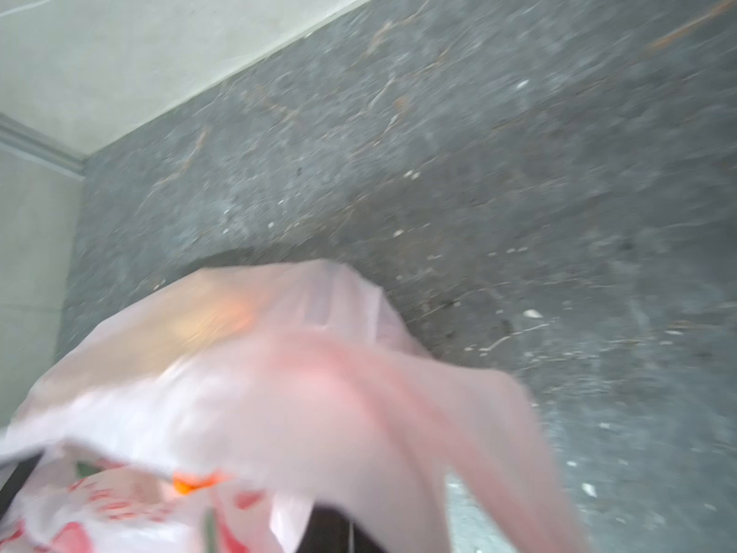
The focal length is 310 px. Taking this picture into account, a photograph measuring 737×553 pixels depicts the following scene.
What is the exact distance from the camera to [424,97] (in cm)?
29.8

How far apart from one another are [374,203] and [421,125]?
81mm

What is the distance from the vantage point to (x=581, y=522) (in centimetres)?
19.8

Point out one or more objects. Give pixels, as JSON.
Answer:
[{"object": "bag film", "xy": [289, 407]}]

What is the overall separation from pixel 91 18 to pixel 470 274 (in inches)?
21.22

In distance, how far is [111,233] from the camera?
1.603ft

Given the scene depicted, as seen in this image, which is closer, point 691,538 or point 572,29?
point 691,538

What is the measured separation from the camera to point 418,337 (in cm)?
26.0

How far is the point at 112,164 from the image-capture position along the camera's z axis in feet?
1.728

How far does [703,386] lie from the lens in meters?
0.190

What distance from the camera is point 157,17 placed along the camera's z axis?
0.378 meters

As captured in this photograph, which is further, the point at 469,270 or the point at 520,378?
the point at 469,270

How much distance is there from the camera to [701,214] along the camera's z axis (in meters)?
0.204

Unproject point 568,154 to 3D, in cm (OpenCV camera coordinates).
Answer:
(14.9, -8.6, 24.0)

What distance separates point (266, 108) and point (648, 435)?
0.457 meters

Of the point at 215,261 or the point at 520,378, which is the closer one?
the point at 520,378

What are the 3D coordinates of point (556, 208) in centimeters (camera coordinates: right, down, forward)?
(13.8, -4.7, 23.7)

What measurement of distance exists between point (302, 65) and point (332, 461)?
40.4 centimetres
